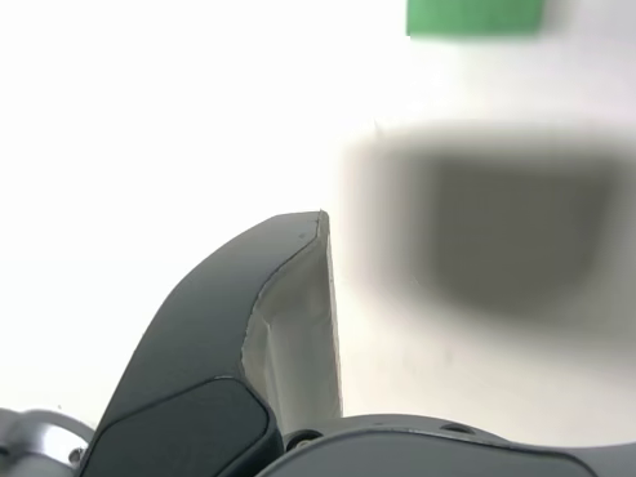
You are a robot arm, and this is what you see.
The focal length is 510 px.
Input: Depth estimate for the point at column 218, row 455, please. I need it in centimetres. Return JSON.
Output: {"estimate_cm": 6.3}
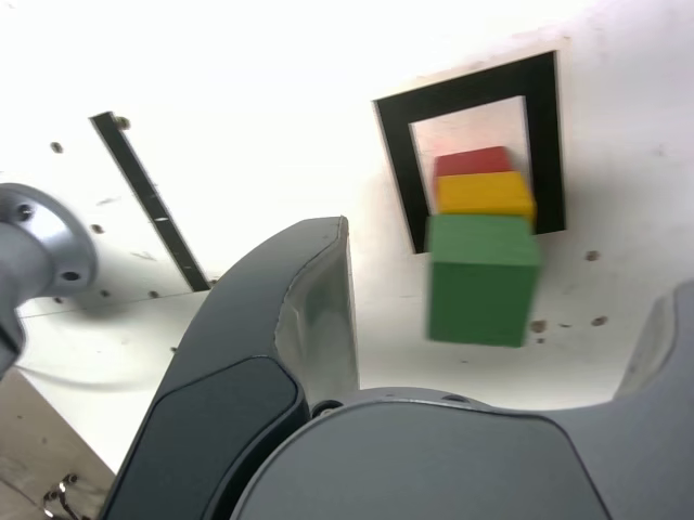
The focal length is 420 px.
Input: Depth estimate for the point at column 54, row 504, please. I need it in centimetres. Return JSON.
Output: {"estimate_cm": 237.5}
